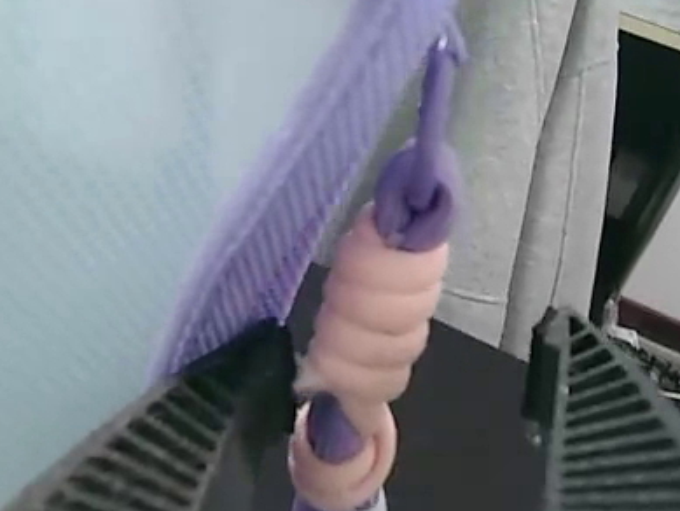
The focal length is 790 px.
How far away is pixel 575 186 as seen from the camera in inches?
26.54

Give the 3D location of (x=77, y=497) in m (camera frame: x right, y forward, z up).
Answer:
(-0.030, 0.095, -0.028)

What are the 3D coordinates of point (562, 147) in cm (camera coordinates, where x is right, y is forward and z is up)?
(18.9, 66.2, 9.2)

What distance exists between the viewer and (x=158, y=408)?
0.109 meters

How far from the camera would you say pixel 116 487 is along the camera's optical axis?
3.83 inches

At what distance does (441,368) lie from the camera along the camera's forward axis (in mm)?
464

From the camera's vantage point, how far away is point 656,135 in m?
1.729

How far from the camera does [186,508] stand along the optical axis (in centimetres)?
9.7

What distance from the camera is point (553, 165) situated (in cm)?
66.6

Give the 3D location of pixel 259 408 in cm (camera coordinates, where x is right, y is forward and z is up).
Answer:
(-1.2, 11.7, -2.2)

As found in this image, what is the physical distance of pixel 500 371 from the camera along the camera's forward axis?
1.563ft

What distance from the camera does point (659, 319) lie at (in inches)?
74.98

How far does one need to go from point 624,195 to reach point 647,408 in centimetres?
184.0
